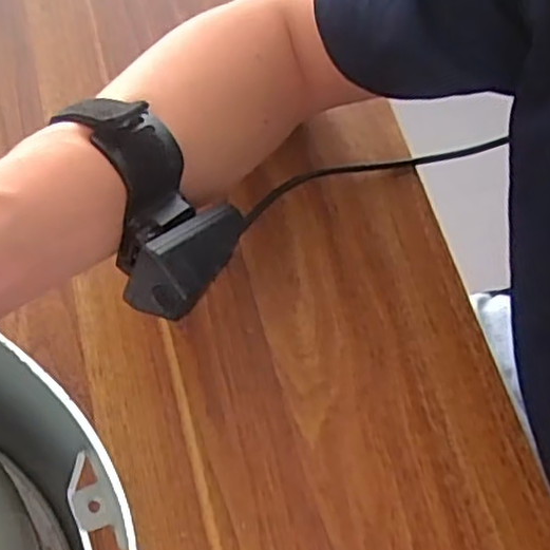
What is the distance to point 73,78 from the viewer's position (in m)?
0.466

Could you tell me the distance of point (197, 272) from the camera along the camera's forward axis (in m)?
0.310

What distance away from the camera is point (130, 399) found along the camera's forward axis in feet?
1.245

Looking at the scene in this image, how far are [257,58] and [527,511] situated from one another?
0.271 m

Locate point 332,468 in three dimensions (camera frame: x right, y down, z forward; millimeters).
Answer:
(28, 103, 380)

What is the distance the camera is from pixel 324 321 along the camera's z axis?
16.20 inches

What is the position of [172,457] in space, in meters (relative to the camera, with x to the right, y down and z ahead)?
(-0.057, 0.098, 0.372)

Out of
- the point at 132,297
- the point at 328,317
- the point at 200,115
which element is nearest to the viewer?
the point at 132,297

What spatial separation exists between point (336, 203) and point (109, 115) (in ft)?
0.607

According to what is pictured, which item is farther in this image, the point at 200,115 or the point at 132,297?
the point at 200,115

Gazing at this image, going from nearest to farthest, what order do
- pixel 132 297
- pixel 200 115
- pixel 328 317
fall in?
pixel 132 297 < pixel 200 115 < pixel 328 317

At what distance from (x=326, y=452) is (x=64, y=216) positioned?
0.643 feet

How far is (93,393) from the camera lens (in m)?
0.380

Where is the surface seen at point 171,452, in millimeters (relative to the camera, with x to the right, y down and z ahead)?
(-58, 96, 373)

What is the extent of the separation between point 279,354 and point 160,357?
0.220ft

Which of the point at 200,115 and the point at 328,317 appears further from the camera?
the point at 328,317

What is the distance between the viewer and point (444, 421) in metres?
0.397

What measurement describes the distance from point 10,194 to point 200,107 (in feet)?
0.389

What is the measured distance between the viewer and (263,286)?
415 millimetres

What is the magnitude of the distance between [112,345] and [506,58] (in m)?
0.243

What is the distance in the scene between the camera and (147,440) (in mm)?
373

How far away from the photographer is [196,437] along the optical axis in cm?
37.7
